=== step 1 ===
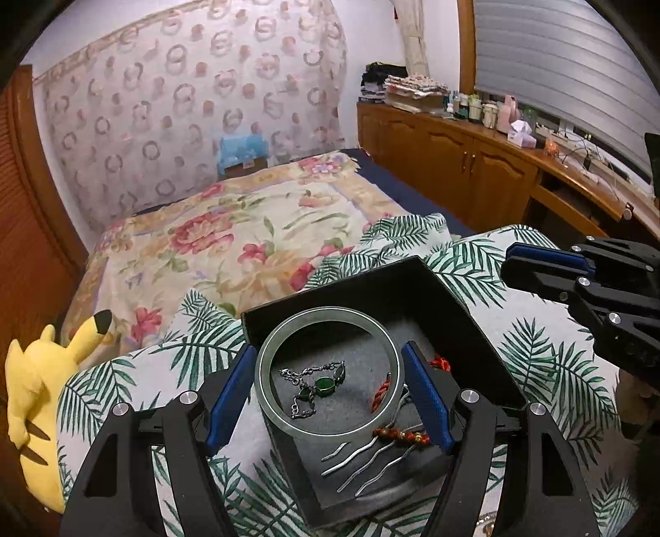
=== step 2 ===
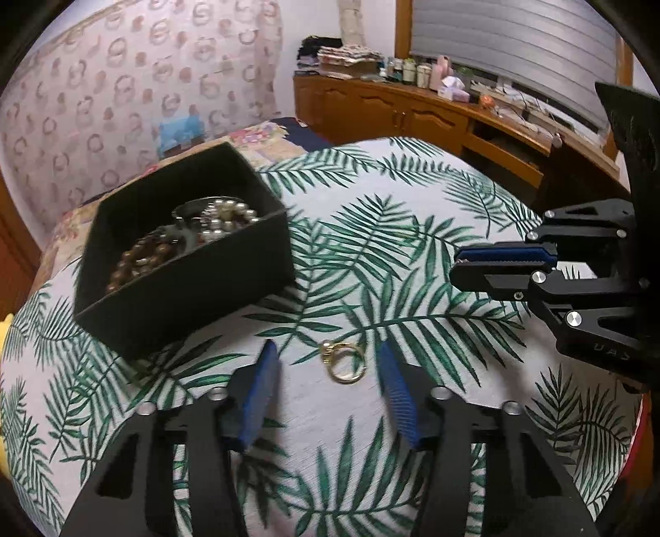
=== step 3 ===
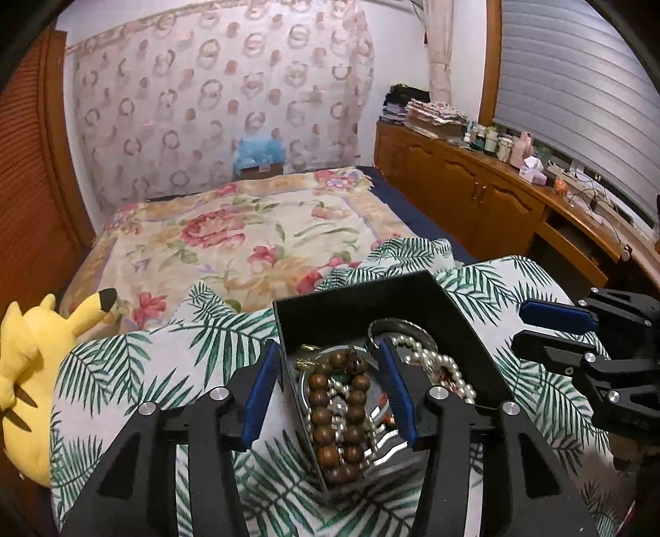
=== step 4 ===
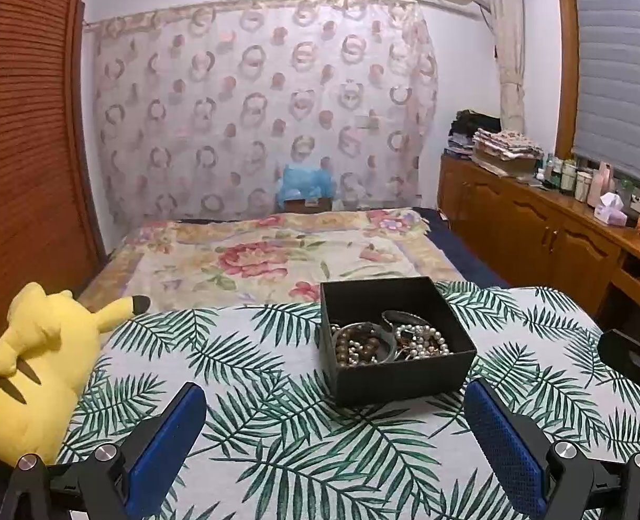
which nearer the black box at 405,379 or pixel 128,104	black box at 405,379
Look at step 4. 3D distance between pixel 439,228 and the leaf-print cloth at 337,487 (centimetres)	137.1
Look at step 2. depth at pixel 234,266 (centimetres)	12.0
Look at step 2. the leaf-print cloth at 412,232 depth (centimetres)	19.2
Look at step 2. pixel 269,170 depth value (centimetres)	25.3
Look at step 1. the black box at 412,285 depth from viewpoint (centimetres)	18.0
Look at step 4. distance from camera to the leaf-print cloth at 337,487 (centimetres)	20.0
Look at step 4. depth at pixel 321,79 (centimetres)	185.5
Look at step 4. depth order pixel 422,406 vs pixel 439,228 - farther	pixel 439,228
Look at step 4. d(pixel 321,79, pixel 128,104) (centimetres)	127.4
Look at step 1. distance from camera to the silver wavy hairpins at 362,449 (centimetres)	13.4
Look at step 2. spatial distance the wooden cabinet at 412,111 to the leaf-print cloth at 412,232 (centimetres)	123.6
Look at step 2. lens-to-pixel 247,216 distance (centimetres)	15.8
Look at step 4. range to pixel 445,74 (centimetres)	189.6
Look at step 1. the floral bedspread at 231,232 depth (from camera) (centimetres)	83.5
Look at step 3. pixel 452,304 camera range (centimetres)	17.6
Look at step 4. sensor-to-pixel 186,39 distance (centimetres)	157.3
